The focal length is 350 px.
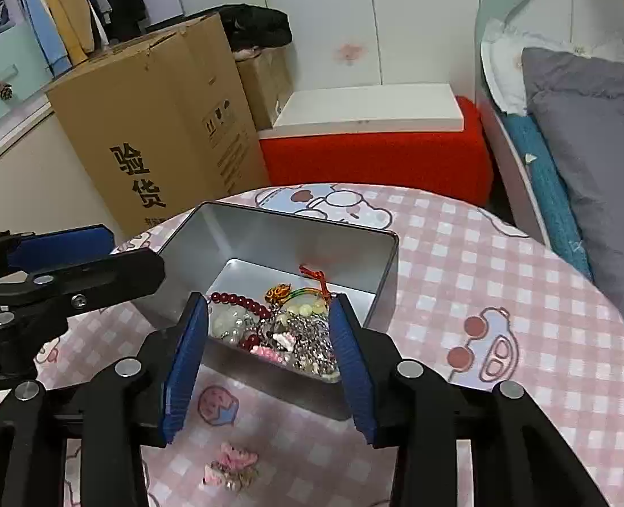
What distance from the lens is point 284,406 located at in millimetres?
201

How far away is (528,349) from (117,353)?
295 millimetres

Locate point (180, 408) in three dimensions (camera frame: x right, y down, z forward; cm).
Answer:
(-3.1, 3.9, 7.7)

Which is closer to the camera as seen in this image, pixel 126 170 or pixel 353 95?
pixel 126 170

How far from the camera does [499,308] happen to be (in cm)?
21.9

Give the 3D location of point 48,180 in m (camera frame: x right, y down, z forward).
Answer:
(-0.727, -0.189, 0.765)

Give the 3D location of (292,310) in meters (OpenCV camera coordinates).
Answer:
(-0.013, 0.039, 0.239)

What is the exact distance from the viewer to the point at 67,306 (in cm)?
9.0

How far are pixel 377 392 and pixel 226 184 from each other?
0.87 metres

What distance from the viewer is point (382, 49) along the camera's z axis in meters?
1.11

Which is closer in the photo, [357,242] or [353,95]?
[357,242]

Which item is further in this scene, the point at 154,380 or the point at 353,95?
the point at 353,95

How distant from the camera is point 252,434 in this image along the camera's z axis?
190 millimetres

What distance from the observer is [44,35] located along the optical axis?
2.155 ft

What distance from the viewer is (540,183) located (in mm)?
674

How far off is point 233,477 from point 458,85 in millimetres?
1370

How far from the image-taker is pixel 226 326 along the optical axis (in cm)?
23.4

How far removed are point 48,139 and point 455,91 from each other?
4.567ft

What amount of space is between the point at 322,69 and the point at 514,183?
820mm

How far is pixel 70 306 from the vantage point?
91 millimetres

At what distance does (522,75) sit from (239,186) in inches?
37.24

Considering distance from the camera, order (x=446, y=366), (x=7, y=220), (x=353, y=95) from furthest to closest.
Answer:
(x=353, y=95)
(x=7, y=220)
(x=446, y=366)

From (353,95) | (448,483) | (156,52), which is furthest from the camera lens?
(353,95)
